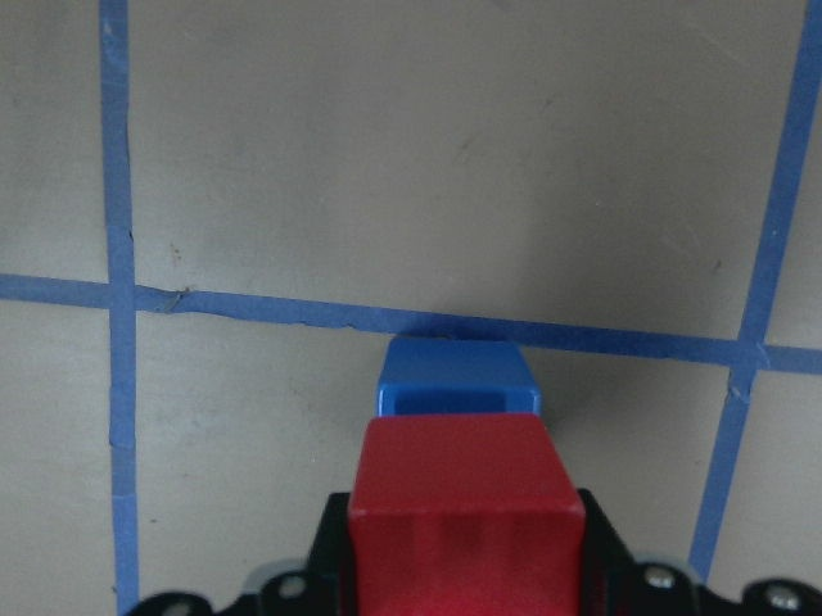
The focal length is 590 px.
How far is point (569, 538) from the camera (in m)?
0.125
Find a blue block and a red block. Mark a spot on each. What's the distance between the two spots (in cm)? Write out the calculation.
Blue block: pixel (429, 375), depth ≈ 18.5 cm
Red block: pixel (466, 513), depth ≈ 12.3 cm
Difference across the image ≈ 2.2 cm
Depth difference = 18.5 - 12.3 = 6.2 cm
Distance = √(difference across the image² + depth difference²) = √(2.2² + 6.2²) = 6.6 cm
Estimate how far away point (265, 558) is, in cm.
24.7
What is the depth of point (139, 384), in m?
0.232
